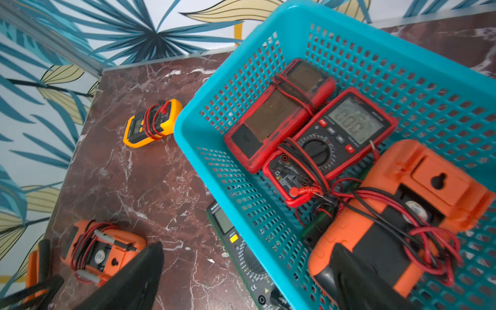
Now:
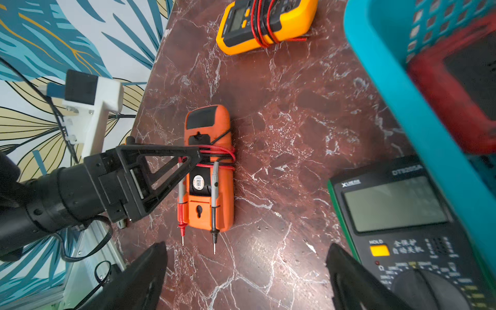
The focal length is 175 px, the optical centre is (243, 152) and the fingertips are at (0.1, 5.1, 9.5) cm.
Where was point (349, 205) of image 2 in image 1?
[218, 220]
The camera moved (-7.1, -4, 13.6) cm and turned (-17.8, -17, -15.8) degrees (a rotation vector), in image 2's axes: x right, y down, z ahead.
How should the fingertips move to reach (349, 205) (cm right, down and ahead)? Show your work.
Match in image 1: (218, 220)
Lens distortion: small
Without the rotation = (218, 220) rotated by (17.8, 17, 15.8) degrees = (261, 161)
Parallax in x = 261 - 349 = -88 px
Pixels from centre = 261 - 243 = 18 px
Depth = (focal length × move right - pixels from centre × move ahead) / parallax = (175 × (-7.1) - 18 × 13.6) / (-88) = (-1242.5 - 244.8) / (-88) = -1487.3 / (-88) = 16.9 cm
Right of the camera ≈ 10.4 cm
Down from the camera ≈ 4.7 cm
Offset = (right, down, depth) - fingertips = (10.4, 4.7, 16.9) - (0.1, 5.1, 9.5) = (10.3, -0.4, 7.4) cm
Between the fingers? no
